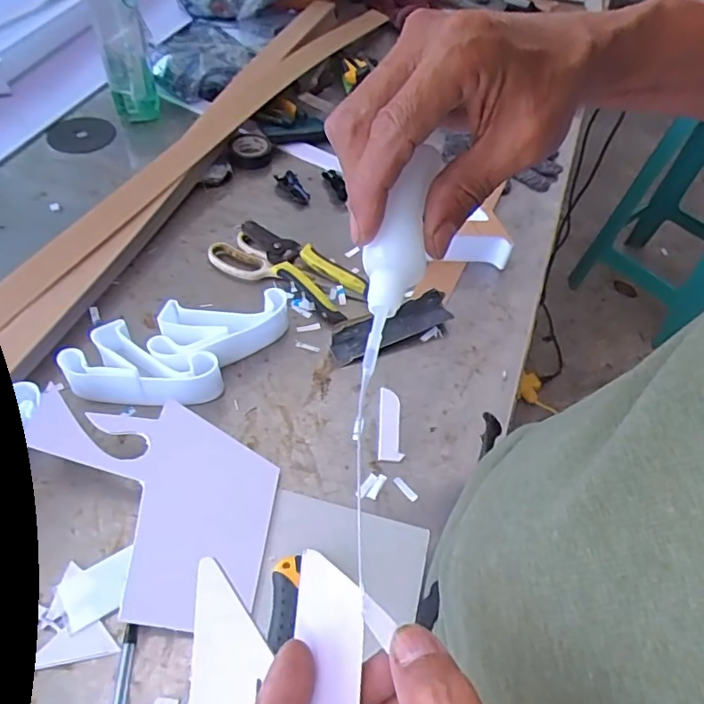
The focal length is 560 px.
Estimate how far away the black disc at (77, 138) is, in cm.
78.7
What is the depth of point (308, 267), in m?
0.62
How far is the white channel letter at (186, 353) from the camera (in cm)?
53.9
